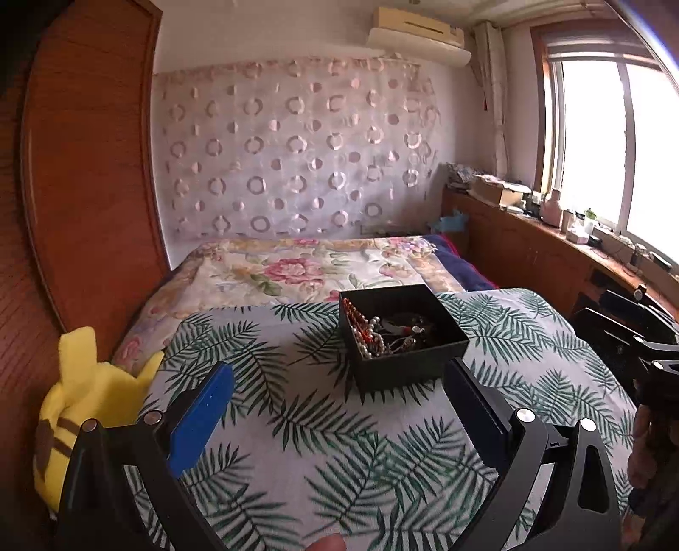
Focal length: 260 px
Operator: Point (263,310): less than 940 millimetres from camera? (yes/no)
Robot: Yes
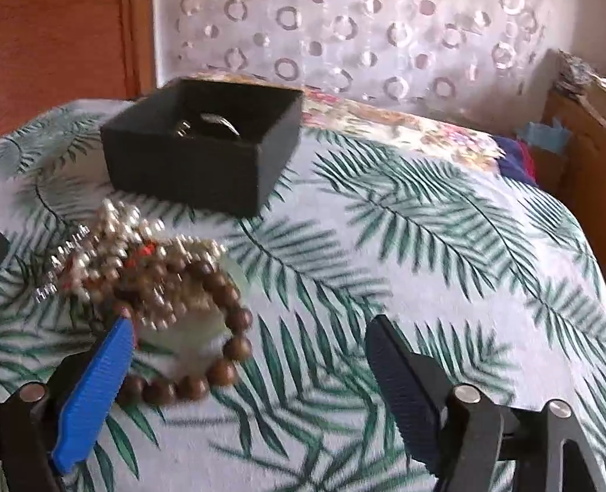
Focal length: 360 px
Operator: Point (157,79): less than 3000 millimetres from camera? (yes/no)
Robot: Yes
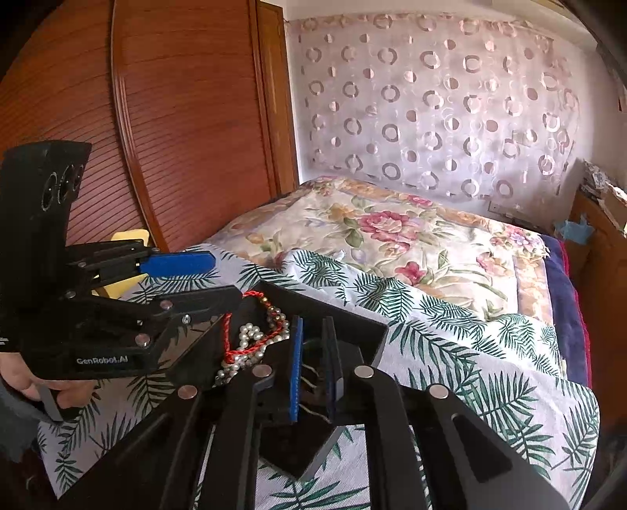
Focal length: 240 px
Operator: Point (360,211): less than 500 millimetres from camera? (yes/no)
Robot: No
